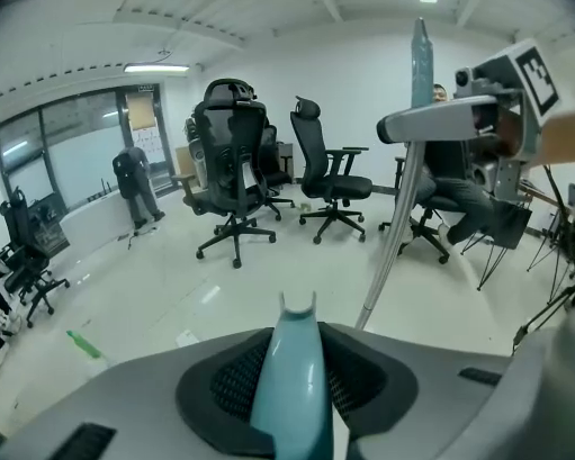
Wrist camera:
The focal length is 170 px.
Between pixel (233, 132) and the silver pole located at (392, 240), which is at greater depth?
Pixel (233, 132)
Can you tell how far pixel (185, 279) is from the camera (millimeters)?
Approx. 1077 millimeters
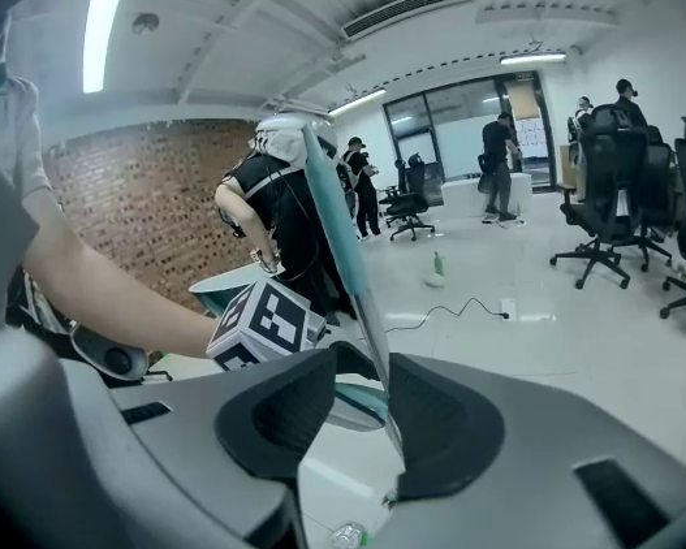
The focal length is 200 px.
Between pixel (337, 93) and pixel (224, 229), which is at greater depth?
Pixel (337, 93)
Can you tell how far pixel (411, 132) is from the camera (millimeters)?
Approx. 3538 millimeters
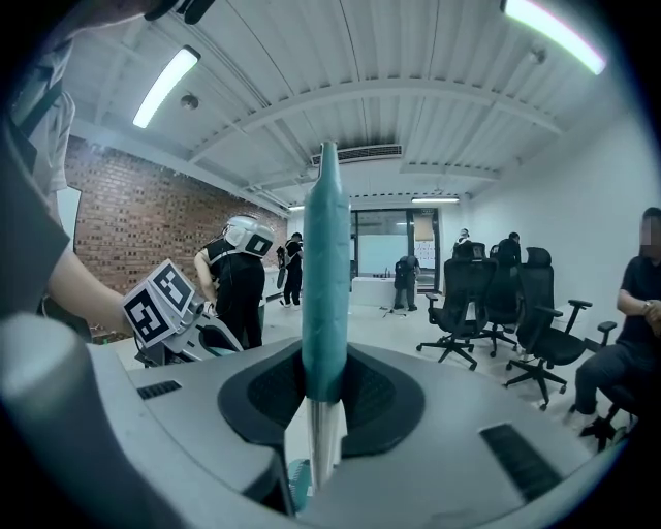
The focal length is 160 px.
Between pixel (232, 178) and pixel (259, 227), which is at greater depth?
Pixel (232, 178)
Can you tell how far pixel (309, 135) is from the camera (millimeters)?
Approx. 1964 millimeters
